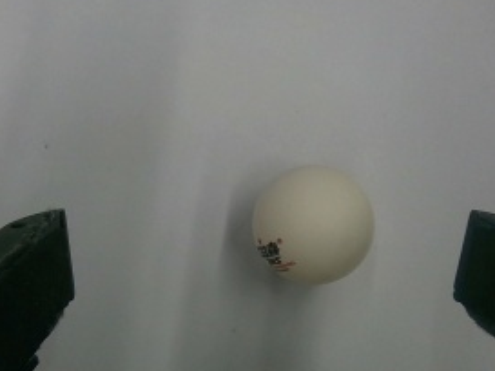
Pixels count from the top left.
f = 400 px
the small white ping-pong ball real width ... 3.8cm
